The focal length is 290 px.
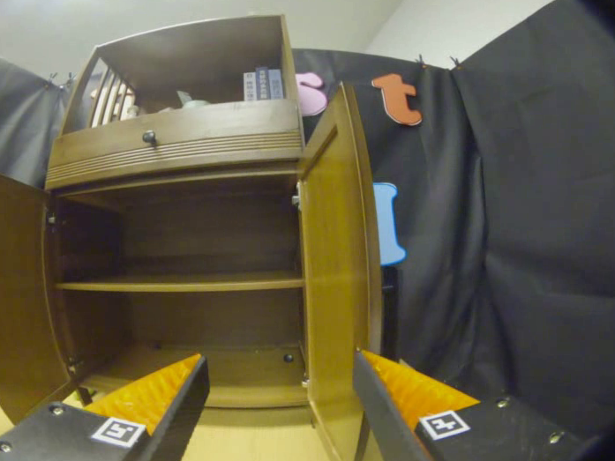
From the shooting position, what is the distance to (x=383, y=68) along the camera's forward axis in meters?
1.005

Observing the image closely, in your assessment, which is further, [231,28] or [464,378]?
[464,378]

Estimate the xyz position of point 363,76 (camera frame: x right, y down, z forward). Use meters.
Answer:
(0.243, -0.710, 0.982)

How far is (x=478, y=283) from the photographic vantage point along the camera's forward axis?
910 mm

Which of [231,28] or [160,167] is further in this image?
[231,28]

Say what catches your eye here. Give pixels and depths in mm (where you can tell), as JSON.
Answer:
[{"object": "shoe cabinet", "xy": [182, 208], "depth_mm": 792}, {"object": "small knob", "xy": [148, 137], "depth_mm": 444}, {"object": "carcass", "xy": [1, 287]}]

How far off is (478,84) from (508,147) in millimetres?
378

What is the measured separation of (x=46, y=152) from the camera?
69.2 cm

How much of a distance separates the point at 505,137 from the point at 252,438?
128.1cm

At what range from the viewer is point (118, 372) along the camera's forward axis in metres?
0.513

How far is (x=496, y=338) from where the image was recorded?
841 millimetres

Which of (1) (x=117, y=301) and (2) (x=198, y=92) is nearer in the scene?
(1) (x=117, y=301)

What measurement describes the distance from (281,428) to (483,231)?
0.959 metres

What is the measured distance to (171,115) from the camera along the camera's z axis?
47.6 centimetres

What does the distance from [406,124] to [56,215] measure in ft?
3.786

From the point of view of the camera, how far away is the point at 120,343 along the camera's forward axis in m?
0.660

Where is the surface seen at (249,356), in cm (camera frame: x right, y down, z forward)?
(-16.2, 41.8, 73.8)

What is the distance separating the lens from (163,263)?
0.768 metres
